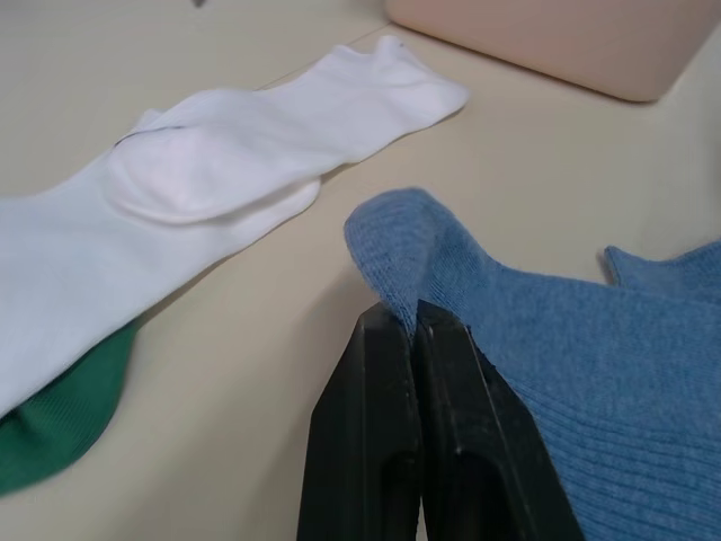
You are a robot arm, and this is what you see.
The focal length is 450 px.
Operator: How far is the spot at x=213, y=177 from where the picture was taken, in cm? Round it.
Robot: Approximately 18 centimetres.
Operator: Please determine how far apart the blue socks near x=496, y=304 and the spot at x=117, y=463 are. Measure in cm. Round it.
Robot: Approximately 12 centimetres.
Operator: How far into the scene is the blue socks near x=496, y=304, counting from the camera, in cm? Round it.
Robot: Approximately 13 centimetres.
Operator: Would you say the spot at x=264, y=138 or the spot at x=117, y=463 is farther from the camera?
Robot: The spot at x=264, y=138.
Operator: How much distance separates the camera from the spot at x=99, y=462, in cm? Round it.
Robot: Approximately 12 centimetres.
